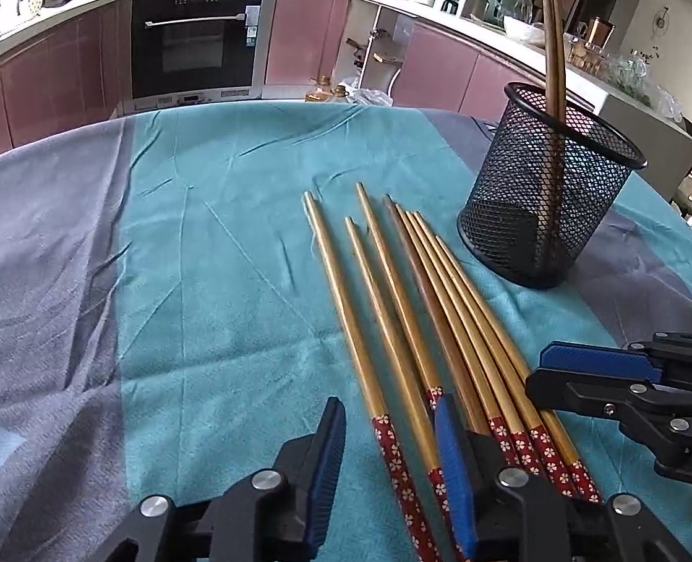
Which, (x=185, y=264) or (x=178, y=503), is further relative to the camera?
(x=185, y=264)

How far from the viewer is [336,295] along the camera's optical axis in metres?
0.171

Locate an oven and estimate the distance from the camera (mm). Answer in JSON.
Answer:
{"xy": [196, 41], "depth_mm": 1697}

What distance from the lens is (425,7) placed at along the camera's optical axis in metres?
0.964

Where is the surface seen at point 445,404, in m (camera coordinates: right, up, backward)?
(0.030, -0.037, -0.108)

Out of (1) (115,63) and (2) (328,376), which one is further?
(1) (115,63)

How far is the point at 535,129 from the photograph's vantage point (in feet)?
0.503

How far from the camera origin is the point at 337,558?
3.75 inches

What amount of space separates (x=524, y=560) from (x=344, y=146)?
27.1 cm

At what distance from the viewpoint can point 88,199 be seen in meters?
0.190

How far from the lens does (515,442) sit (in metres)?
0.127

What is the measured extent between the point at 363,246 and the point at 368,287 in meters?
0.031

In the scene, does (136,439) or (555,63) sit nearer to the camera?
(136,439)

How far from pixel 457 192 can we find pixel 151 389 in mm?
226

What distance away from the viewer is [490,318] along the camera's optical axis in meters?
0.174

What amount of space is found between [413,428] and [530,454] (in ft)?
0.158

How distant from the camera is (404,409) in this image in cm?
13.7

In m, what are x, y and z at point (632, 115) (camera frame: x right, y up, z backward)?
(0.561, 0.355, -0.553)

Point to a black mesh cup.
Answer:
(548, 220)
